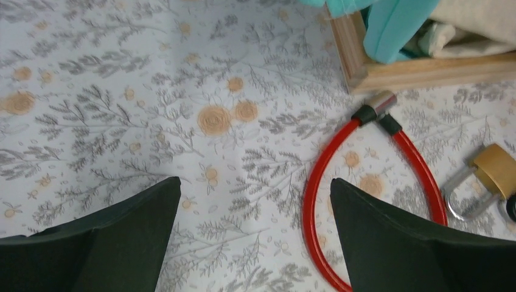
**Question:** In the camera's view, would moving the gripper a little to the left bring it sideways nearer to the brass padlock located at (491, 165)?
**Answer:** no

**Question:** Suppose a grasp at the current spot misses the brass padlock located at (491, 165). Seen from the camera, which side of the empty grasp is the brass padlock located at (491, 165) on, left or right?
**Answer:** right

